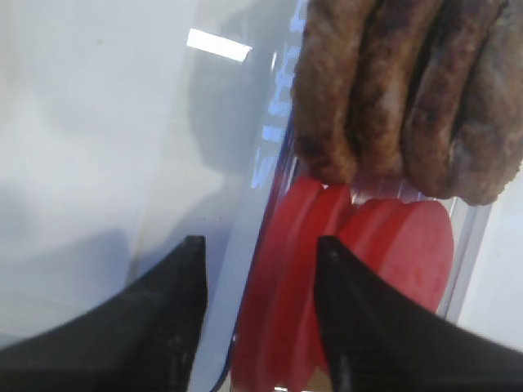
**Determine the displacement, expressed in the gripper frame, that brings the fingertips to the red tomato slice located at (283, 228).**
That's 0.7 cm right, 0.8 cm up and 0.9 cm forward.

